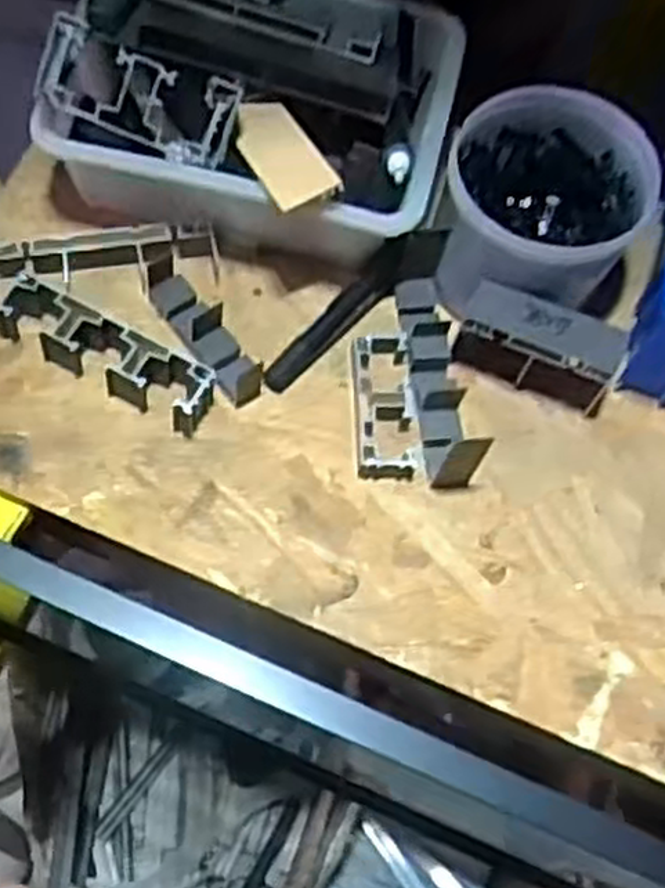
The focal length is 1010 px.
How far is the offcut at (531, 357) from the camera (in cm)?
59.6
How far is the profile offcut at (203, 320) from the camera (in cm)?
61.0
